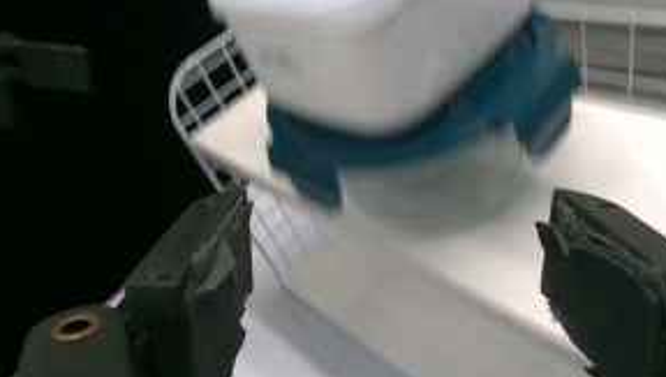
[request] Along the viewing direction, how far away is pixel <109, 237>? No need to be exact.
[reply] 91 centimetres
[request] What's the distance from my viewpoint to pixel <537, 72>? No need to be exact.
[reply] 21 centimetres
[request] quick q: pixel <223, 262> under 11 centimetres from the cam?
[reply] yes
